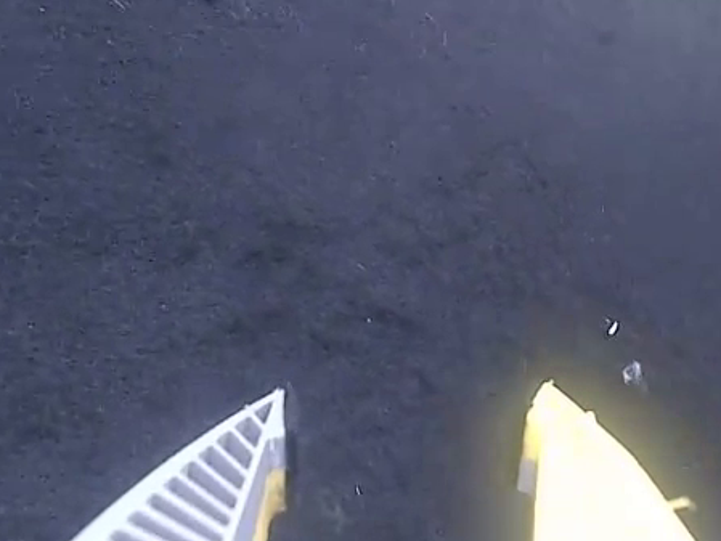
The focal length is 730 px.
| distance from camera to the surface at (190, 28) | 25 cm |
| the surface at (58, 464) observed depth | 17 cm |
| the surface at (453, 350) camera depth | 24 cm |
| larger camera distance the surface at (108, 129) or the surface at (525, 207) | The surface at (525, 207) |
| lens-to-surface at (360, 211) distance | 25 cm |
